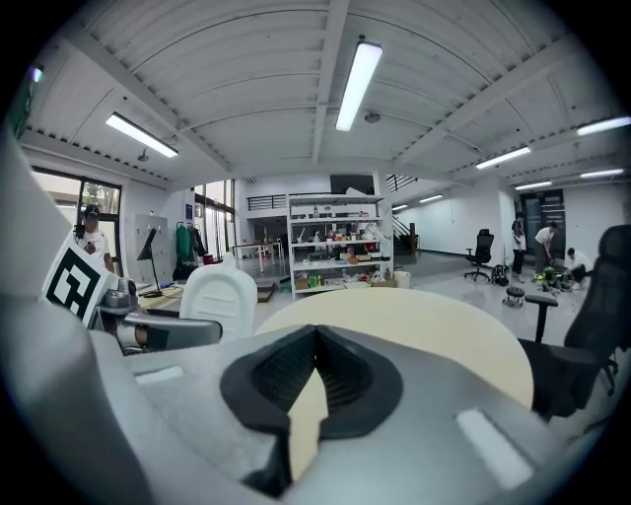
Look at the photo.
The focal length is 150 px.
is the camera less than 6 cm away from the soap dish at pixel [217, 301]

no

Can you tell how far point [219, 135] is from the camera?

It's 175 cm away.

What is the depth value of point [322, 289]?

Roughly 268 cm from the viewpoint.

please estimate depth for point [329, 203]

Around 310 cm.

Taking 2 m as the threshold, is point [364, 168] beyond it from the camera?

yes

